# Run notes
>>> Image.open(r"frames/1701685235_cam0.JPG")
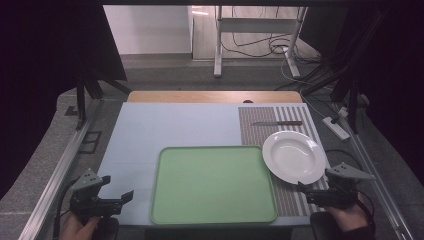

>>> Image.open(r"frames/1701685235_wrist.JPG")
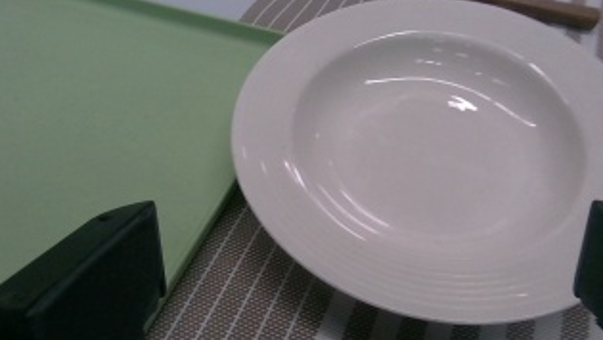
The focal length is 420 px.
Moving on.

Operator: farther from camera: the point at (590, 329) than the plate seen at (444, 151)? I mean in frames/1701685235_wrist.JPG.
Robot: No.
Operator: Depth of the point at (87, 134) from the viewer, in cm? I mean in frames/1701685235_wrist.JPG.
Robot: 26.9
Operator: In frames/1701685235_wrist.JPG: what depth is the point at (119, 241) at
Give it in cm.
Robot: 7.5
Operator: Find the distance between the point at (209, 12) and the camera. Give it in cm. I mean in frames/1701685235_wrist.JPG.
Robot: 33.9
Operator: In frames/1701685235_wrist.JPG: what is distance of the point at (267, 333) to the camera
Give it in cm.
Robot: 18.8
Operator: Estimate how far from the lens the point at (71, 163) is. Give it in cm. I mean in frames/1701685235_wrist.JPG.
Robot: 25.6
